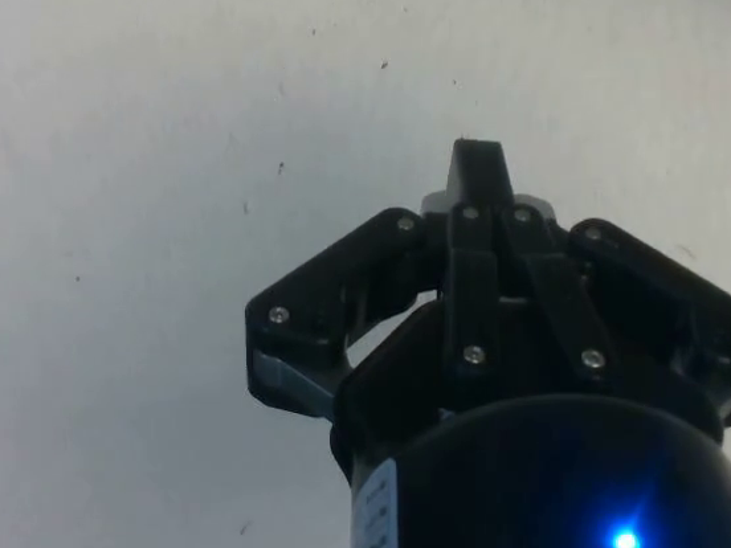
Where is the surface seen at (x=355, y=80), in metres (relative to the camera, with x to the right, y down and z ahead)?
(-0.005, -0.101, 0.423)

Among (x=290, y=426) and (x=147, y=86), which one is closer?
(x=147, y=86)

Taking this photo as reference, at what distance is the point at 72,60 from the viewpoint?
1.402ft

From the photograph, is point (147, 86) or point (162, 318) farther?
point (162, 318)

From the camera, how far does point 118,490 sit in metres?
0.570

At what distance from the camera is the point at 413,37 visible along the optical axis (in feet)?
1.349

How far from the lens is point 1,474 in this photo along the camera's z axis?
0.569 meters

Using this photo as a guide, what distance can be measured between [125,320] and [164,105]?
143 millimetres

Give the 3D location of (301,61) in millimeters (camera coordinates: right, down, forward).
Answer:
(-33, -110, 420)

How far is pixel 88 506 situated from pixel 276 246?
0.257 meters

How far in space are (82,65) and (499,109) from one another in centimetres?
21.9

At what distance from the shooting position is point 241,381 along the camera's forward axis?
0.518m

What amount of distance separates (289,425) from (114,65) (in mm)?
248

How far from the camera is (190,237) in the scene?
1.549 ft

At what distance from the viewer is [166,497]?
570mm

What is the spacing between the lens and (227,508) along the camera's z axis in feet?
1.876

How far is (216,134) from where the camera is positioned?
1.447 ft

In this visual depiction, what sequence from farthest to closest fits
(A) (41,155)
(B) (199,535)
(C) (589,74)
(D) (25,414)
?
(B) (199,535)
(D) (25,414)
(A) (41,155)
(C) (589,74)

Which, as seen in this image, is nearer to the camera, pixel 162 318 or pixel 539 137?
pixel 539 137

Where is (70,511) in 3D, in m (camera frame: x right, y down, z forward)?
(-0.212, 0.171, 0.582)

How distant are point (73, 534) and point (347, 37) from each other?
0.413 meters

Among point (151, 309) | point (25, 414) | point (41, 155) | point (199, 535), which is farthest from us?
point (199, 535)

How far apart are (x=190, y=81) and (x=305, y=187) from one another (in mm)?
82
